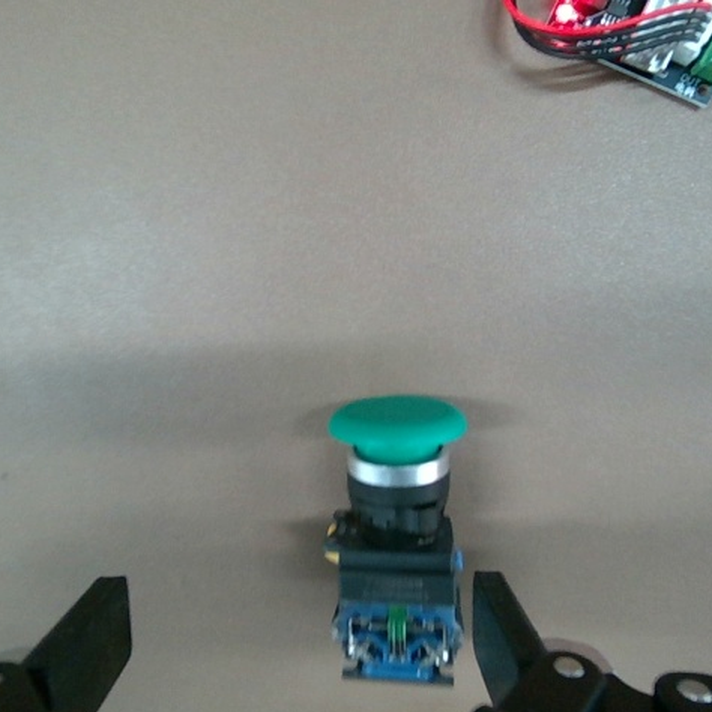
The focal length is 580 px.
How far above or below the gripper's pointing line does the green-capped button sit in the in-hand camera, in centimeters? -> I'd say 4.5 cm up.
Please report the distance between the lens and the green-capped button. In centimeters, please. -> Maybe 16.2 cm.
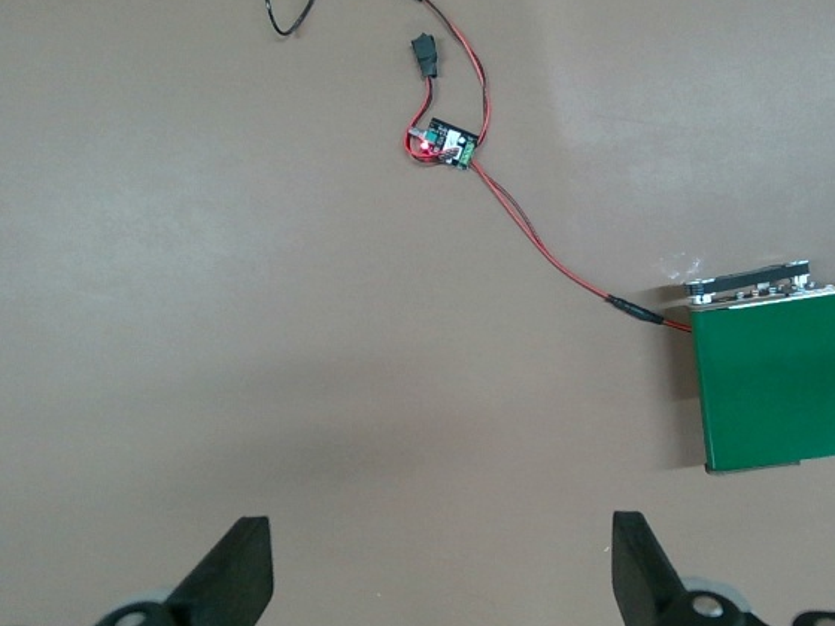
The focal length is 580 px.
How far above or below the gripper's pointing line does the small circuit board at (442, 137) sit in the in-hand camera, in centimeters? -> I'd say 19.1 cm up.
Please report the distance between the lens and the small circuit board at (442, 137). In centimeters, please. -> Maybe 55.0 cm.
